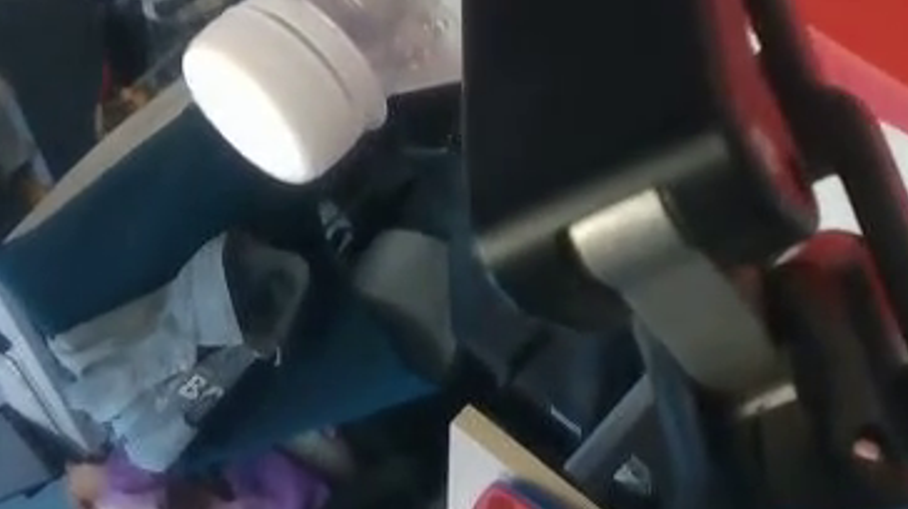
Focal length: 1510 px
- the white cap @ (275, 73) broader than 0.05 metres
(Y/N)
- N.
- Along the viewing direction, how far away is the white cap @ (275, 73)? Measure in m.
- 0.257 metres.
